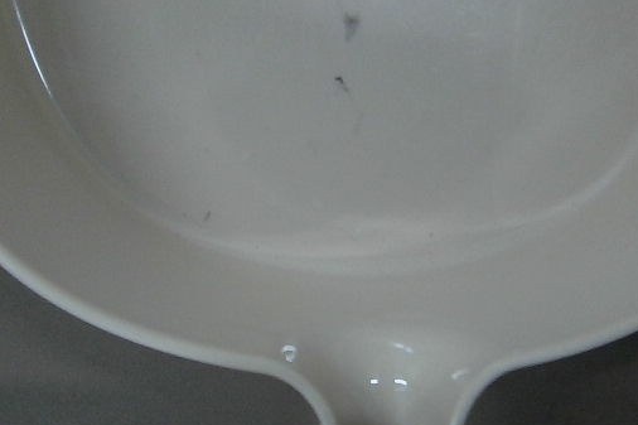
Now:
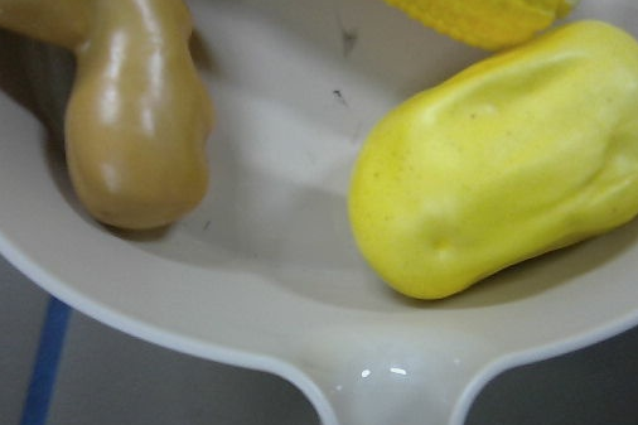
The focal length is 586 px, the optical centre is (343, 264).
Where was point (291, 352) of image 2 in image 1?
moved
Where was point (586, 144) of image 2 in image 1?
out of view
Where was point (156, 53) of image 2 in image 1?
out of view
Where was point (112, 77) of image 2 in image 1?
out of view
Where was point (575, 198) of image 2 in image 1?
out of view
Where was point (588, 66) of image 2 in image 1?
out of view
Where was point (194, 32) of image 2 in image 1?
out of view
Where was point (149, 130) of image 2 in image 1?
out of view
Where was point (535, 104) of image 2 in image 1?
out of view
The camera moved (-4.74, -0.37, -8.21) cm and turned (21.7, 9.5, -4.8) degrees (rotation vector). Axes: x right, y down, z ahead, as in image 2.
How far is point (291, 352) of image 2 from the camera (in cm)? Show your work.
In image 1: it moved, so can't triangulate
Depth by eye ≈ 13.9 cm
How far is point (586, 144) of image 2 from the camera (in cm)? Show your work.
In image 1: out of view, so can't triangulate
Depth by eye ≈ 14.6 cm
